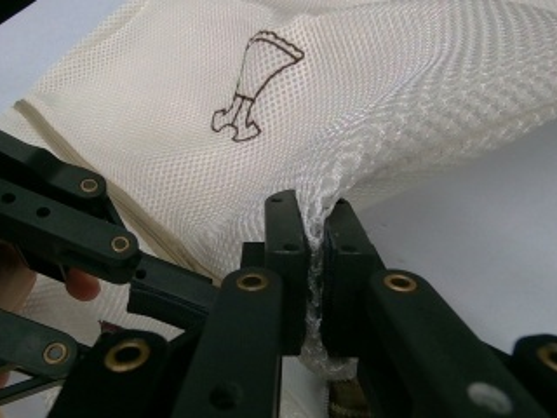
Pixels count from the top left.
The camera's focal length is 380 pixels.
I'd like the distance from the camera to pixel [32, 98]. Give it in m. 0.306 m.
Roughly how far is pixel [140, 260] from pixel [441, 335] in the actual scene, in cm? 7.9 cm.
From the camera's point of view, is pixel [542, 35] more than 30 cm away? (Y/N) N.
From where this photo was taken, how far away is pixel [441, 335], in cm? 5.9 cm.
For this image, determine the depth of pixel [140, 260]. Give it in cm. 10.5 cm.
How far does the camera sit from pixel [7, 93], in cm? 35.5 cm.
